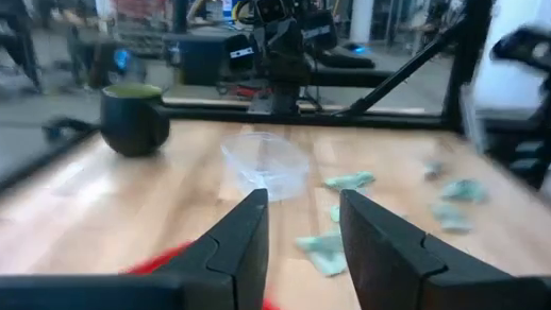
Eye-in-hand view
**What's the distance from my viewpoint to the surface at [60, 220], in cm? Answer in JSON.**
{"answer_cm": 38}

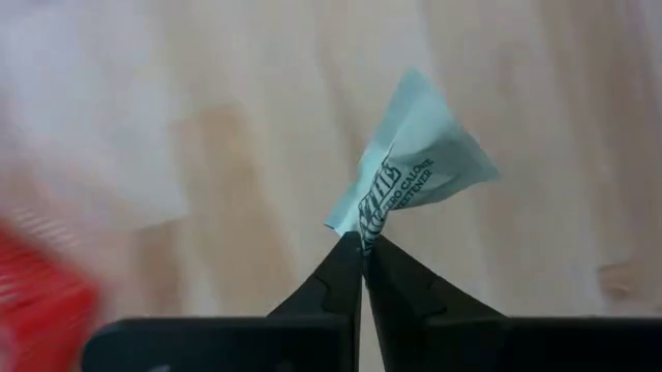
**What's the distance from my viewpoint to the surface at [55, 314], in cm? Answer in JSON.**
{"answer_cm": 16}

